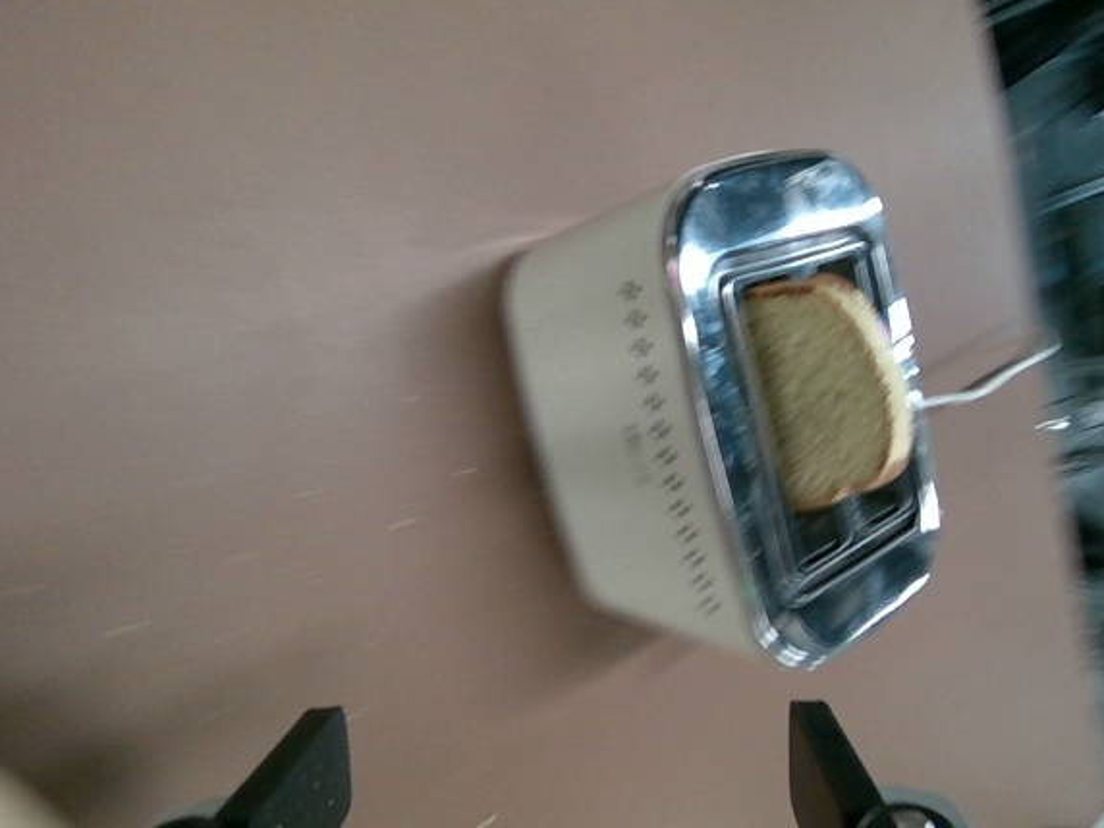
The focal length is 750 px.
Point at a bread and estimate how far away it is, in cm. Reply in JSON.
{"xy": [828, 369], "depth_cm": 32.9}
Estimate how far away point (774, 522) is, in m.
0.345
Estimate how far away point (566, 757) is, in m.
0.484
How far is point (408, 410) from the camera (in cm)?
42.3
